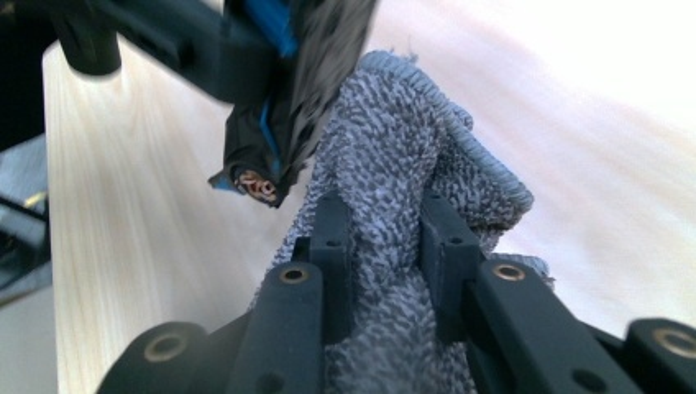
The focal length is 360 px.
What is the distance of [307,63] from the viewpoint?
93 millimetres

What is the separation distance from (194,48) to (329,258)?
0.060 metres

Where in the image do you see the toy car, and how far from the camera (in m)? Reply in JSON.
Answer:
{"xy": [271, 123], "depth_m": 0.108}

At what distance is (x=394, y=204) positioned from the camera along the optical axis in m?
0.084

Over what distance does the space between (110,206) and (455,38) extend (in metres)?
0.266

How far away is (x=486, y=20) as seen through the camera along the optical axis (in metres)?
0.256

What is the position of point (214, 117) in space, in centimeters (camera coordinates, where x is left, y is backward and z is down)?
(10.0, -26.7, -5.9)

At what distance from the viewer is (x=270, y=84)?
96mm

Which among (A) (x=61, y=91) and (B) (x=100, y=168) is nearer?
(B) (x=100, y=168)

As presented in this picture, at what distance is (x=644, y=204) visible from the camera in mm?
160

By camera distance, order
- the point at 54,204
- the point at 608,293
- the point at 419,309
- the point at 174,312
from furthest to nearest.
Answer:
the point at 54,204 → the point at 174,312 → the point at 608,293 → the point at 419,309

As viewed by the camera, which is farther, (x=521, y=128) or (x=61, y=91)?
(x=61, y=91)

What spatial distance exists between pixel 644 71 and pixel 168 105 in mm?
326

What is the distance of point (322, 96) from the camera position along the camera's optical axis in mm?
114

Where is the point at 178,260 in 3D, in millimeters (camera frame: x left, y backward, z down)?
(97, -203, 36)

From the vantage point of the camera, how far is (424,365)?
0.070 m

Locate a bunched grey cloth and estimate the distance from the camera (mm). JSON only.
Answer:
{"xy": [411, 164], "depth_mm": 87}

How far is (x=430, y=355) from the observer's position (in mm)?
72

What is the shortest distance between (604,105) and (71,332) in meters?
0.316
